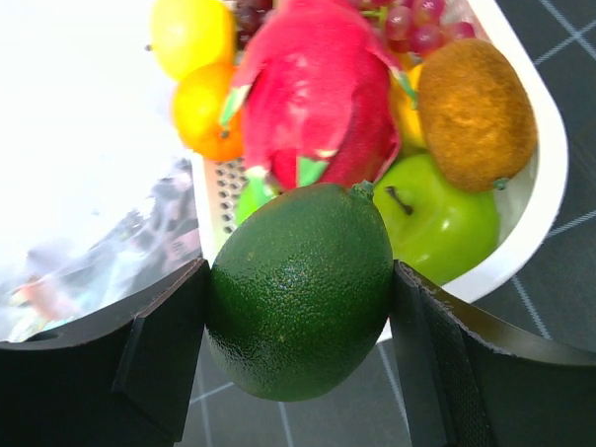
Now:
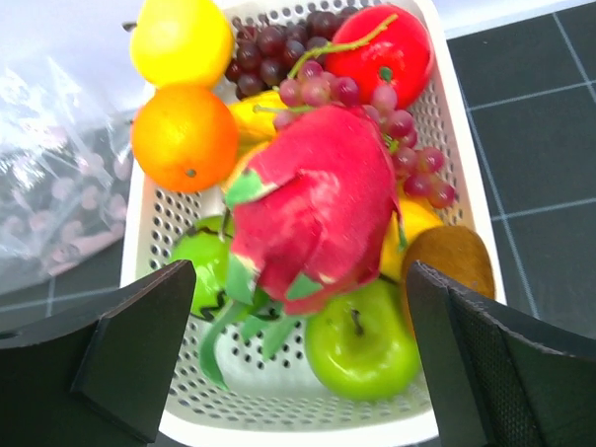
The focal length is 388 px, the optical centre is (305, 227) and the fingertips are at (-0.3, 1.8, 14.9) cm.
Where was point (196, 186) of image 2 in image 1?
[235, 146]
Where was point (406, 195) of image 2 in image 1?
[417, 56]
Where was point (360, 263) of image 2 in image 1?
[361, 129]
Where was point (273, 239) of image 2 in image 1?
[266, 136]
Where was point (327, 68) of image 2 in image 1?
out of view
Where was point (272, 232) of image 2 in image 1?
[263, 131]
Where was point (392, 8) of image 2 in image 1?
out of view
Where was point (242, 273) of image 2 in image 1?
[257, 182]
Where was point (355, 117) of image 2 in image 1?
out of view
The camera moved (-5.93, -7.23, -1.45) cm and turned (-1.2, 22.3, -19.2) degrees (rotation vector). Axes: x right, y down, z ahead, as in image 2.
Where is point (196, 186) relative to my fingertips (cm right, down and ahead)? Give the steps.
Match in image 1: (235, 146)
Lens distortion: small
Corrected for the turn = (235, 146) rotated by (1.2, -22.3, 19.2) degrees = (100, 76)
Parallax in y = 76 - 186 = -110 px
Pixels from centre = 76 - 227 = -151 px
Depth = (focal length × move down - pixels from centre × move ahead) / parallax = (388 × (-7.23) - (-151) × (-1.45)) / (-110) = (-2805.24 - 218.95) / (-110) = -3024.19 / (-110) = 27.5 cm
Right of the camera = (x - centre x) × depth / focal length = (196 - 305) × 27.5 / 388 = -7.7 cm
Down from the camera = (y - centre y) × depth / focal length = (186 - 227) × 27.5 / 388 = -2.9 cm
Offset = (right, down, depth) - fingertips = (-7.7, -2.9, 27.5) - (-0.3, 1.8, 14.9) = (-7.4, -4.7, 12.6) cm
Would the fingertips close on that exact spot? no
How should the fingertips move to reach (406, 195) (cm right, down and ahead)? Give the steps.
Match in image 1: (417, 56)
Lens distortion: small
Corrected for the turn = (417, 56) rotated by (1.2, -22.3, 19.2) degrees = (314, 76)
Parallax in y = 76 - 195 = -119 px
Pixels from centre = 76 - 227 = -151 px
Depth = (focal length × move down - pixels from centre × move ahead) / parallax = (388 × (-7.23) - (-151) × (-1.45)) / (-119) = (-2805.24 - 218.95) / (-119) = -3024.19 / (-119) = 25.4 cm
Right of the camera = (x - centre x) × depth / focal length = (406 - 305) × 25.4 / 388 = 6.6 cm
Down from the camera = (y - centre y) × depth / focal length = (195 - 227) × 25.4 / 388 = -2.1 cm
Offset = (right, down, depth) - fingertips = (6.6, -2.1, 25.4) - (-0.3, 1.8, 14.9) = (6.9, -3.9, 10.5) cm
Would the fingertips close on that exact spot? no
